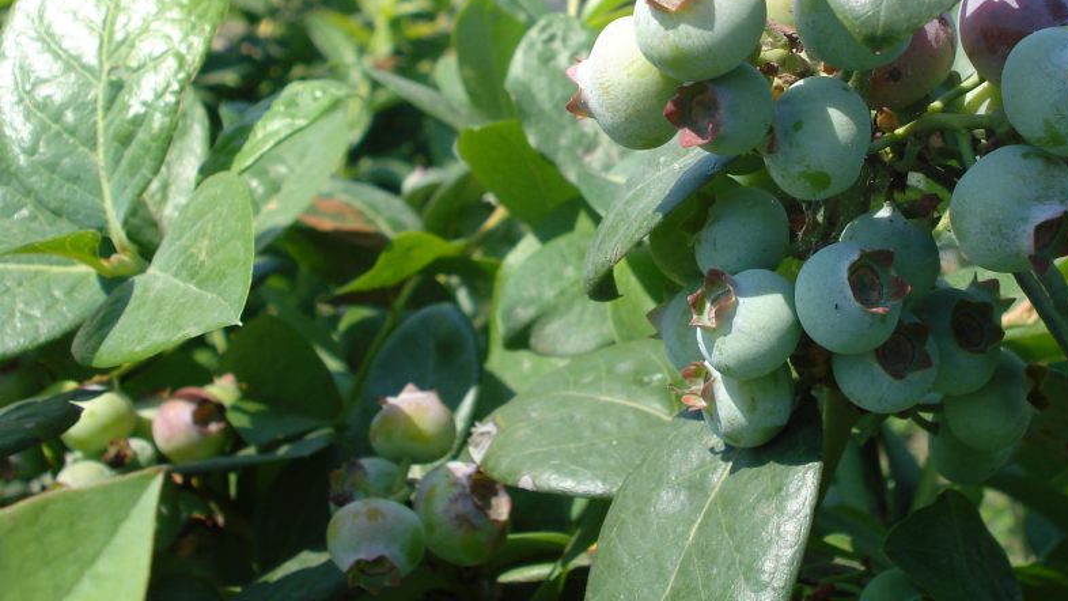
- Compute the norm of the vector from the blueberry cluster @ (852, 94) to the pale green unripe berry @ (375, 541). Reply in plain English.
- The blueberry cluster @ (852, 94) and the pale green unripe berry @ (375, 541) sit about 0.079 meters from each other.
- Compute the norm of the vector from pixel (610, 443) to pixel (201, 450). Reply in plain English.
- Pixel (610, 443) and pixel (201, 450) sit about 0.059 meters from each other.
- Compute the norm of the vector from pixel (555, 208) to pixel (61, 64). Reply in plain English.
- Pixel (555, 208) and pixel (61, 64) sit about 0.071 meters from each other.
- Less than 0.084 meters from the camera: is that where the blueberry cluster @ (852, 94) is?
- No
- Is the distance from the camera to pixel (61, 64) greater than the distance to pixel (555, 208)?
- No
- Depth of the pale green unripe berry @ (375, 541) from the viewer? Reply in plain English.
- The pale green unripe berry @ (375, 541) is at a depth of 0.191 meters.
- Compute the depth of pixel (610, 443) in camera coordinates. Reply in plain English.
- The camera is separated from pixel (610, 443) by 0.191 meters.
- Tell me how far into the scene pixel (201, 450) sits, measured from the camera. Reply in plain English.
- Along the camera's viewing axis, pixel (201, 450) is 0.215 meters out.
